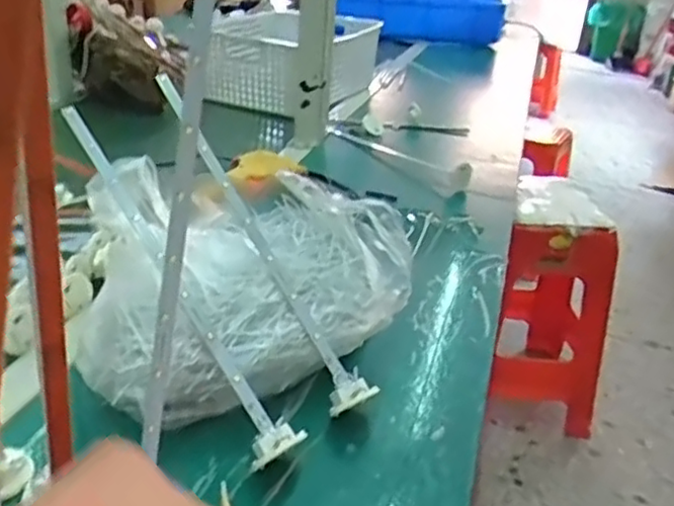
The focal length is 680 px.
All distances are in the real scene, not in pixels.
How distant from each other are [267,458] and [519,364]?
129.1 cm

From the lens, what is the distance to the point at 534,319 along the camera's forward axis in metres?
1.927

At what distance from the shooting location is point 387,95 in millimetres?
1491

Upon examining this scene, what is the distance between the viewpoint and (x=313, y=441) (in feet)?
1.520

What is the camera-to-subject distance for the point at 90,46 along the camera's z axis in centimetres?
119.0

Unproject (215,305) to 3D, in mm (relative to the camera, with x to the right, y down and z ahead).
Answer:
(-85, 36, 474)

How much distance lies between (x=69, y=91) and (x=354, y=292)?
900mm

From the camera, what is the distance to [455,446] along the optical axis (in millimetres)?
486

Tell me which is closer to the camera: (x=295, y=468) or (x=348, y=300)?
(x=295, y=468)

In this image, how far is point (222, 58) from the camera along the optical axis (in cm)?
129.0

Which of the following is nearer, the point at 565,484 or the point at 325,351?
the point at 325,351

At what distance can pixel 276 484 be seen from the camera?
1.395ft

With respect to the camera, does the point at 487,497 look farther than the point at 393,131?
Yes

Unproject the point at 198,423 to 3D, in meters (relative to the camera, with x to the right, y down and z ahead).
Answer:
(-0.093, 0.115, 0.459)

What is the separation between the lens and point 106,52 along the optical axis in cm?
119.5

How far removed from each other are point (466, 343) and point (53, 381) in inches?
15.76

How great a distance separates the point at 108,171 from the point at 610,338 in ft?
6.253

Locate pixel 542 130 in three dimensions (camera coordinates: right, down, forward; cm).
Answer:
(85.4, -51.0, 282.8)

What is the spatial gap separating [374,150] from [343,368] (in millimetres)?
657

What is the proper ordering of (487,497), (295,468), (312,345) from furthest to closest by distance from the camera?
(487,497), (312,345), (295,468)

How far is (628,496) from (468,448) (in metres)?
1.257

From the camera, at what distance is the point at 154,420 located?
37.8 cm

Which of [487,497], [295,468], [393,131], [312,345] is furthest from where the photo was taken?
[487,497]
